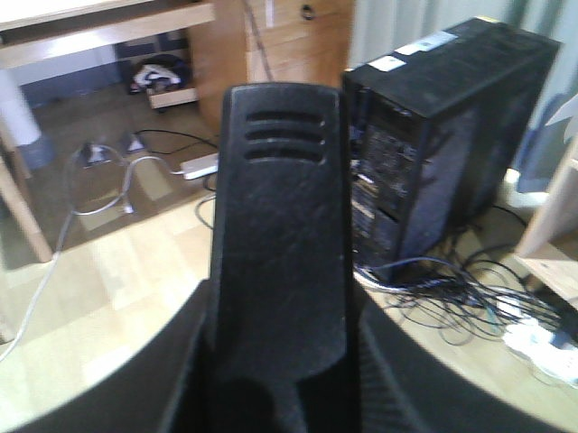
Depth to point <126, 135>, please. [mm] 1897 millimeters
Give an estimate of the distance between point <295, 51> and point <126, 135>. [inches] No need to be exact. 34 inches
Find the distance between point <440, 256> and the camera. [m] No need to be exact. 1.37 meters
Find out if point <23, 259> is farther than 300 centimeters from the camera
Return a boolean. false
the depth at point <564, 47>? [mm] 1252 millimeters
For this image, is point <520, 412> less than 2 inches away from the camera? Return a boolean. false
